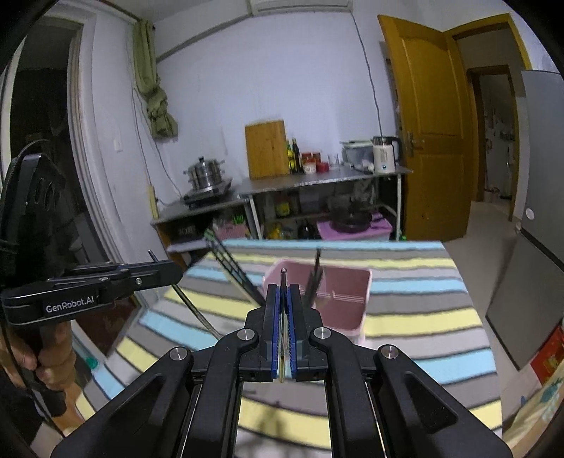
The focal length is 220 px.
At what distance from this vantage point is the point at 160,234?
4.601 feet

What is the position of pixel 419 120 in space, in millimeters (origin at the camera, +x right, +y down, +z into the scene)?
(990, -831, 1152)

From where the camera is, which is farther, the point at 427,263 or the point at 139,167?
the point at 139,167

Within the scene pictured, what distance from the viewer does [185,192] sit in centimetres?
172.6

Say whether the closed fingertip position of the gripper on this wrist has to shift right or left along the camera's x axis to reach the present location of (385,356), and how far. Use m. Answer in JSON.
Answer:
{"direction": "right", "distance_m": 0.036}

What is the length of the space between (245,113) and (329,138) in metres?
0.688

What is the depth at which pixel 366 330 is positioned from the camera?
1.099 ft

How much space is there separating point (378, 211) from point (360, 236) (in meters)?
0.355

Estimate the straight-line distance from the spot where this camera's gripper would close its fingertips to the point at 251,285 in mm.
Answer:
167

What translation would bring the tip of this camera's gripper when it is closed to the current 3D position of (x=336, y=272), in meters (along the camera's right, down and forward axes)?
(0.080, 0.016, 0.176)

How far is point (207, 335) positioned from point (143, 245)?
116.0 centimetres

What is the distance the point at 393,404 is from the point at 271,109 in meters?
1.761

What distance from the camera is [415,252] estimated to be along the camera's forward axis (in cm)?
50.8

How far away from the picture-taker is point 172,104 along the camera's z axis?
1.399 meters

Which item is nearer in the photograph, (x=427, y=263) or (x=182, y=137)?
(x=427, y=263)

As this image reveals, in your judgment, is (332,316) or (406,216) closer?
(332,316)

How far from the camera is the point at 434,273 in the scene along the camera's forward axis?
1.331 ft

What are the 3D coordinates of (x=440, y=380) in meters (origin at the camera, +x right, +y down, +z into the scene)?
(0.233, 0.210, 0.196)

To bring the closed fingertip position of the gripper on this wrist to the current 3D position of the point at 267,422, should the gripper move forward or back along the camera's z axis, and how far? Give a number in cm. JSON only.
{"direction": "forward", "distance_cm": 8.9}

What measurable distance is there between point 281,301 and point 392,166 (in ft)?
4.631

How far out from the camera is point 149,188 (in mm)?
1281

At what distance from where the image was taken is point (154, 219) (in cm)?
134.0

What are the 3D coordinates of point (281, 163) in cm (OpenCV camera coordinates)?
(0.5, -54.7, 157.8)

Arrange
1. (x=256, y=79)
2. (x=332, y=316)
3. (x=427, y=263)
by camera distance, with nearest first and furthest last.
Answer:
(x=332, y=316)
(x=427, y=263)
(x=256, y=79)

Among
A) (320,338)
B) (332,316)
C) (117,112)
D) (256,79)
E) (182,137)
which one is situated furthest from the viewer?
(182,137)

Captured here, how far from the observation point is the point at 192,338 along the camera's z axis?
0.378 metres

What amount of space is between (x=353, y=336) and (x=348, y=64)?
6.168 ft
